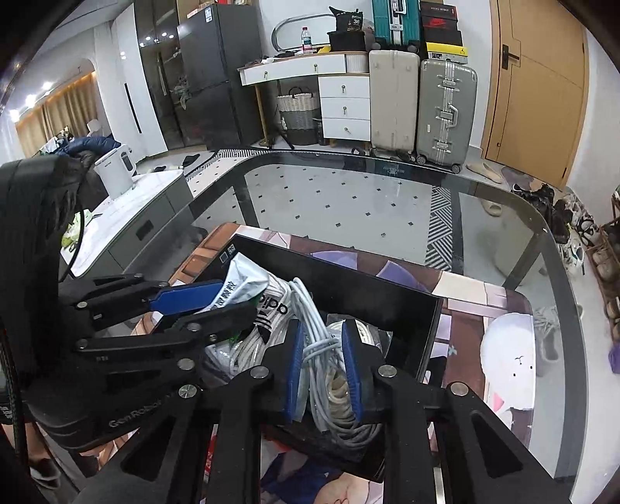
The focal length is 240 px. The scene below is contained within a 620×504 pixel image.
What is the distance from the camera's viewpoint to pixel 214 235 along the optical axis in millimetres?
317

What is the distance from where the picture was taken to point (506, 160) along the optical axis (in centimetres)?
135.9

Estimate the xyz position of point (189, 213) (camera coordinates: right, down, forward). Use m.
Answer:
(-0.252, -0.104, 0.397)

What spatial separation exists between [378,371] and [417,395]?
0.057 ft

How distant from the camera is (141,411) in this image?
52 mm

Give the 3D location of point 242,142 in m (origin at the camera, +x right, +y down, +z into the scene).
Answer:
(-0.667, -1.067, 1.739)

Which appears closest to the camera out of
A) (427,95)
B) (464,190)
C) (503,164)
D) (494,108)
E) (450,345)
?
(450,345)

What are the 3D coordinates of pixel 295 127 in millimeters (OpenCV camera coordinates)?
(-202, -1080, 1589)

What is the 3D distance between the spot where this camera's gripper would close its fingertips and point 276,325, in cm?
4.2

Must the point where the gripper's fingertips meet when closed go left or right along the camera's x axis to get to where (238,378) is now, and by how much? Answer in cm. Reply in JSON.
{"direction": "left", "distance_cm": 3.1}

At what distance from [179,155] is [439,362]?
9.323 ft

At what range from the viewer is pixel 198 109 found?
1.60 m

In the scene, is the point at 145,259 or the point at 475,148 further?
the point at 475,148

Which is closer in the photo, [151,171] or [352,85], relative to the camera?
[352,85]

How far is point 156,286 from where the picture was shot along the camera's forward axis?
0.13 metres

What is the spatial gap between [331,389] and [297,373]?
0.06m

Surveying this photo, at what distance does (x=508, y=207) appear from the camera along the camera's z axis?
1.203 ft

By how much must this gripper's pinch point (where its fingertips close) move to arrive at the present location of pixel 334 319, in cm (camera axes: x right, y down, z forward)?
(1.0, 0.6, 6.7)

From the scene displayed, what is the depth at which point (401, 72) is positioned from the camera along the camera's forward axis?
3.128 feet

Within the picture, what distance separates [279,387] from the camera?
0.242 feet

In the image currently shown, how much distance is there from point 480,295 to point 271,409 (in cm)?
24.4

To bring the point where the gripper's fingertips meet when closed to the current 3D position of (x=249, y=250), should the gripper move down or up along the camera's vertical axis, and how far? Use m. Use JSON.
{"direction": "up", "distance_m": 0.052}

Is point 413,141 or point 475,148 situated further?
point 475,148

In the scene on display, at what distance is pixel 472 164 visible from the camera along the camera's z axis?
4.278 feet

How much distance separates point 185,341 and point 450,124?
5.010 ft

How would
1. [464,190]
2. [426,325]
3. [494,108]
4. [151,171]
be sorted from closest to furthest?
[426,325], [464,190], [494,108], [151,171]

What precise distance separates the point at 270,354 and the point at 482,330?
206 mm
